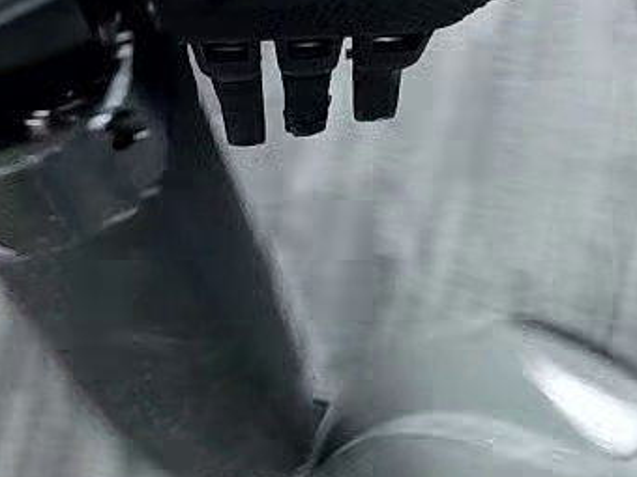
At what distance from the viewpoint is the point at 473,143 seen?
1.752 ft

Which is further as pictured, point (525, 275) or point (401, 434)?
point (525, 275)

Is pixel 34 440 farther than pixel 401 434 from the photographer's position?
Yes

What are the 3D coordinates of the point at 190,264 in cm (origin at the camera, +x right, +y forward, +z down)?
(-1.6, 7.1, 0.3)

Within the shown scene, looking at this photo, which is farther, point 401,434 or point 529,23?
point 529,23

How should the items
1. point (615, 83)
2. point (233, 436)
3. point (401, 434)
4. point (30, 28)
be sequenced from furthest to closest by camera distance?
point (615, 83) → point (401, 434) → point (233, 436) → point (30, 28)

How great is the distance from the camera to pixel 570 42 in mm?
527

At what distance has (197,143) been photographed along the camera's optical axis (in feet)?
0.219

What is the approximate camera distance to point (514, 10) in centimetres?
53.0

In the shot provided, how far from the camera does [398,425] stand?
0.208 m

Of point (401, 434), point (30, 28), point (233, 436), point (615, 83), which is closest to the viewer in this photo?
point (30, 28)

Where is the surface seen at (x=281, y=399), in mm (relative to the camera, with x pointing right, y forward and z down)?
(-7, 101, 28)

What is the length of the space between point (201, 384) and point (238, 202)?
28 millimetres

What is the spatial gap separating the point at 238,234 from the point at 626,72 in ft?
1.791

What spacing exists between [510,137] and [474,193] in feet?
0.197

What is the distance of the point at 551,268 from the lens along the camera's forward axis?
0.529m

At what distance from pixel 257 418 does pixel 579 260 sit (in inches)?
19.36

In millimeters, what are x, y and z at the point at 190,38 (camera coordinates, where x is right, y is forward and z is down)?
(-15, 63, -24)

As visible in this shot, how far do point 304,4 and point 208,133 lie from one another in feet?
0.066

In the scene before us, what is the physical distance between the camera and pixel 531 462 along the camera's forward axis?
20.0cm

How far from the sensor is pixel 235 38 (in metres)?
0.065

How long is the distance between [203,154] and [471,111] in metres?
0.503

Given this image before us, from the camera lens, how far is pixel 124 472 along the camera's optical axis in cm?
56.3
